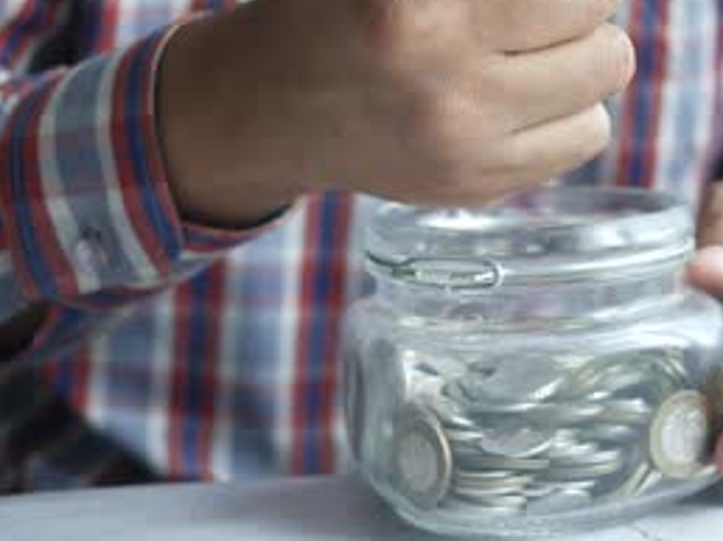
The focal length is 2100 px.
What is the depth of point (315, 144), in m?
0.565
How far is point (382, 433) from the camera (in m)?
0.559
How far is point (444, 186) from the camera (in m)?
0.565
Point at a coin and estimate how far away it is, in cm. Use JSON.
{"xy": [421, 458], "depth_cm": 54.5}
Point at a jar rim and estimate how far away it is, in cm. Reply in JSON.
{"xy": [531, 239], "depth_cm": 56.5}
